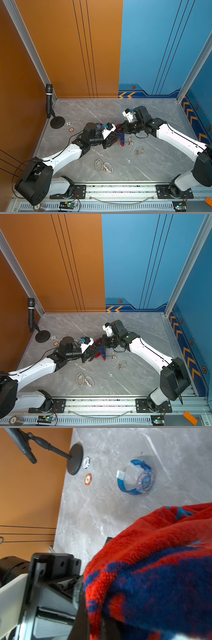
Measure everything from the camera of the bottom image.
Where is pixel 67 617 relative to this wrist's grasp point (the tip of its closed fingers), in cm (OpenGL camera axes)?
(-3.7, -3.0, -2.5)

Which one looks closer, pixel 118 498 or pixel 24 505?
pixel 118 498

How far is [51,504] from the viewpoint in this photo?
61.0cm

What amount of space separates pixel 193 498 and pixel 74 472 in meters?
0.437

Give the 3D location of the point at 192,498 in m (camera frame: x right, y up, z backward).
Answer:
(0.154, 0.059, -0.216)

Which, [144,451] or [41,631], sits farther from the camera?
[144,451]

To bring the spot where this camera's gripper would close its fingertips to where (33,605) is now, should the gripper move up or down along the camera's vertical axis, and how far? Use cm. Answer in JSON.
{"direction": "down", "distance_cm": 2.1}

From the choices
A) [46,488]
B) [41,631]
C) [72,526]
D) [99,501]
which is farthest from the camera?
[46,488]

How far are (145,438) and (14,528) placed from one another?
61.4cm

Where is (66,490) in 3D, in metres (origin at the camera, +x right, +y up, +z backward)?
(-0.188, 0.195, -0.554)

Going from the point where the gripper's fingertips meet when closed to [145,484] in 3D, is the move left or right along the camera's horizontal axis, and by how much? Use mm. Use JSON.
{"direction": "right", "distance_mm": 86}

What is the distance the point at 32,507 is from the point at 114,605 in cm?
62.8

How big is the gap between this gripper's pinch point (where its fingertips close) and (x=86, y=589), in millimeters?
28

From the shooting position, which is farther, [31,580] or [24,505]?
[24,505]

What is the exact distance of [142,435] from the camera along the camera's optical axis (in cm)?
28.6

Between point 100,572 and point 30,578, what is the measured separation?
10.3 centimetres

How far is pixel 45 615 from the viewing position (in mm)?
120

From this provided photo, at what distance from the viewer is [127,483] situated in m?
0.314

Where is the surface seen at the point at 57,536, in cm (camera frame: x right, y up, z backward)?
(-25.5, -1.2, -61.3)

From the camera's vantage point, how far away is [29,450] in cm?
37.5

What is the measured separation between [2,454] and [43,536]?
1.200ft

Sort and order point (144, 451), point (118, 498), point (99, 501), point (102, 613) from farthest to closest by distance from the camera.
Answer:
point (99, 501) → point (118, 498) → point (144, 451) → point (102, 613)

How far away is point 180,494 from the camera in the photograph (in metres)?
0.229

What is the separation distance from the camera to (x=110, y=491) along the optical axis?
1.164 feet

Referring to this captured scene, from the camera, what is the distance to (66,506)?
55.3cm

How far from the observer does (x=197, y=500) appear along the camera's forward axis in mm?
211

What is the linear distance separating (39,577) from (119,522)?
0.237 metres
